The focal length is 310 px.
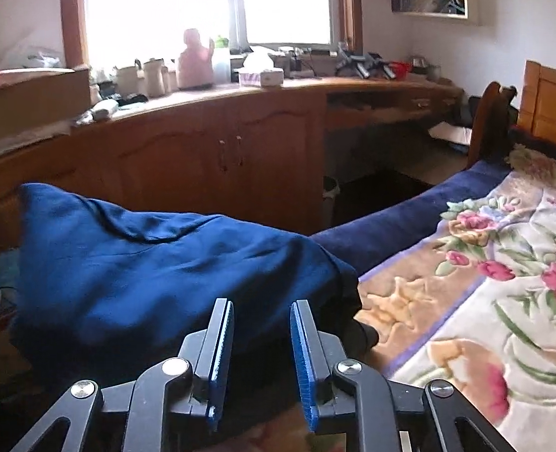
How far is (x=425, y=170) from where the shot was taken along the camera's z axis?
45.56 inches

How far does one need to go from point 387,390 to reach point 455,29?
204.7 cm

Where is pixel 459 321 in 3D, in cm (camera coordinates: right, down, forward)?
(25.3, 13.0, 35.8)

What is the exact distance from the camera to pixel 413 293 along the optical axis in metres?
0.41

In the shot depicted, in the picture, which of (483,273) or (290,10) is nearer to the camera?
(483,273)

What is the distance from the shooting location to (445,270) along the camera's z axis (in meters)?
0.45

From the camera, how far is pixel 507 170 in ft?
2.79

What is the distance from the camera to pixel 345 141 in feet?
4.50

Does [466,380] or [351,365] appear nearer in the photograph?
[351,365]

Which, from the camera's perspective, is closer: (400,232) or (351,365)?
(351,365)

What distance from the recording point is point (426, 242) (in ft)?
1.70

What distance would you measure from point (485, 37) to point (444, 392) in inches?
78.17

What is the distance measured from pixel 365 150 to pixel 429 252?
1032 mm

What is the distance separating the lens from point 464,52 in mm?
1364

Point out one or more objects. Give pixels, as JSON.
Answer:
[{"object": "long wooden cabinet", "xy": [214, 146]}, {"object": "cardboard box", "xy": [30, 93]}, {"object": "floral blanket", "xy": [538, 315]}, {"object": "pink jug", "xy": [195, 59]}]

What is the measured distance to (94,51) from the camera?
873 mm

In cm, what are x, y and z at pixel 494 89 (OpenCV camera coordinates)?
(82.2, -51.2, 86.0)

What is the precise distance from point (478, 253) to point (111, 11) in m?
1.37
